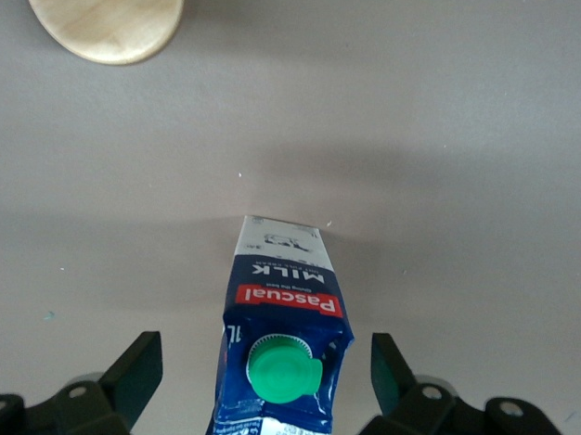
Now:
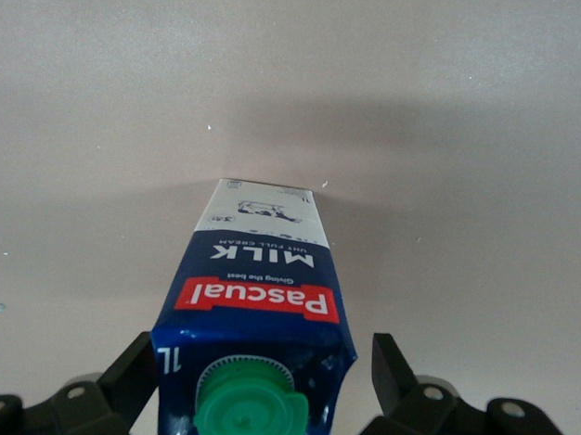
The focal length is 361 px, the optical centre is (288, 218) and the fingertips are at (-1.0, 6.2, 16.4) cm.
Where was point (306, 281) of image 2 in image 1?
[320, 291]
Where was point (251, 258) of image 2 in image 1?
[281, 274]
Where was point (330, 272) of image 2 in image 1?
[335, 287]
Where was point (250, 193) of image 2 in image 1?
[271, 228]
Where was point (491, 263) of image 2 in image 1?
[465, 294]
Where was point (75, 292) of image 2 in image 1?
[116, 304]
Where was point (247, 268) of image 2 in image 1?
[279, 280]
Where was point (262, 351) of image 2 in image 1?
[292, 332]
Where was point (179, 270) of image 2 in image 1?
[231, 279]
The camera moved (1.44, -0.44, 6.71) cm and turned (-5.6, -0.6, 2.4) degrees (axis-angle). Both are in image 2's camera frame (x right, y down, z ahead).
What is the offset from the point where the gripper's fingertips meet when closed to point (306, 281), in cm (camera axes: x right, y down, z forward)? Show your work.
Same point in image 1: (320, 291)
Lens distortion: small
Without the rotation = (320, 291) rotated by (5.6, 0.6, -2.4) degrees = (326, 253)
Parallax in y = 253 - 281 = -28 px
Pixels from centre = 253 - 218 = 35 px
Depth = (focal length * move down - pixels from centre * move ahead) / parallax = (361 * (-0.44) - 35 * 6.71) / (-28) = (-158.84 - 234.85) / (-28) = -393.69 / (-28) = 14.1 cm
Right of the camera = (x - centre x) * depth / focal length = (306 - 288) * 14.1 / 361 = 0.7 cm
Down from the camera = (y - centre y) * depth / focal length = (281 - 218) * 14.1 / 361 = 2.5 cm
From the fingertips = (right, down, depth) - fingertips = (0.7, 2.5, 14.1) - (-1.0, 6.2, 16.4) = (1.7, -3.7, -2.3) cm
Would the fingertips close on that exact spot? no
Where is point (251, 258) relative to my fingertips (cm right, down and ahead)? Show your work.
Same point in image 1: (281, 274)
Lens distortion: small
Without the rotation = (281, 274) rotated by (5.6, 0.6, -2.4) degrees = (286, 238)
Parallax in x = 286 - 251 = 35 px
Pixels from centre = 286 - 288 = -2 px
Depth = (focal length * move right - pixels from centre * move ahead) / parallax = (361 * 1.44 - (-2) * 6.71) / 35 = (519.84 - (-13.42)) / 35 = 533.26 / 35 = 15.2 cm
Right of the camera = (x - centre x) * depth / focal length = (251 - 288) * 15.2 / 361 = -1.6 cm
Down from the camera = (y - centre y) * depth / focal length = (258 - 218) * 15.2 / 361 = 1.7 cm
From the fingertips = (right, down, depth) - fingertips = (-1.6, 1.7, 15.2) - (-1.0, 6.2, 16.4) = (-0.6, -4.5, -1.2) cm
Would the fingertips close on that exact spot? no
